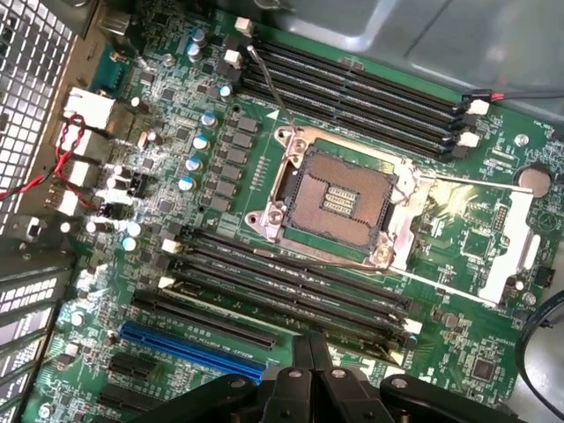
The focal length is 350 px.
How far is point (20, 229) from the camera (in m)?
0.18
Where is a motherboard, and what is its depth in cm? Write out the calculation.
Position in the image: (384, 220)
Edges: (49, 206), (550, 265)
Size in pixels = √((550 - 49)² + (265 - 206)²) = 504 px
True size ≈ 31.0 cm
Distance from the camera = focal length × true size / size in pixels = 350 × 31.0 / 504 = 21.5 cm
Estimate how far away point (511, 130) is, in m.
0.22
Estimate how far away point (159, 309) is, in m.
0.20
